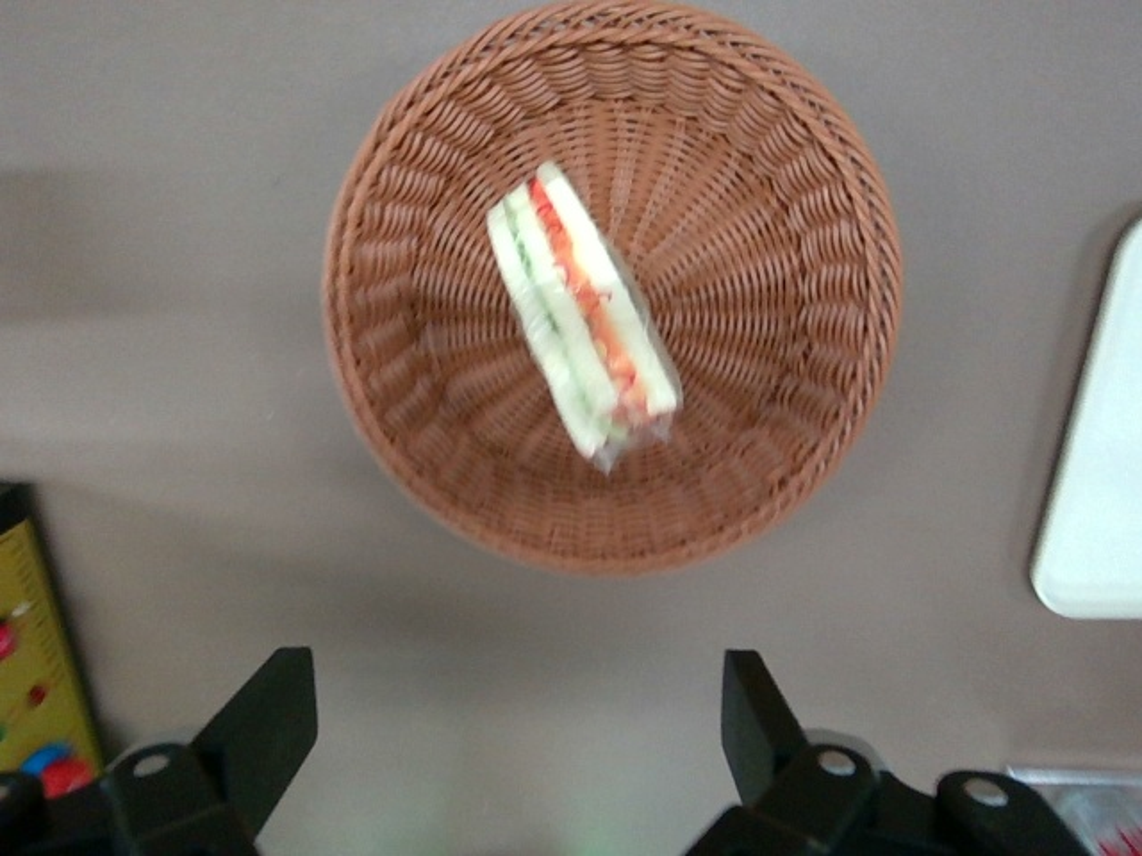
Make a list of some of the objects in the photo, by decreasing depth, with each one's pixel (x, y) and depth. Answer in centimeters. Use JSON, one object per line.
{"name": "yellow board", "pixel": [43, 701], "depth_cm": 47.0}
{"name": "white plastic tray", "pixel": [1087, 564], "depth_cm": 45.1}
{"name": "brown wicker basket", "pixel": [753, 220], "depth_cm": 36.9}
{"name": "wrapped sandwich", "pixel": [612, 384], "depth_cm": 29.3}

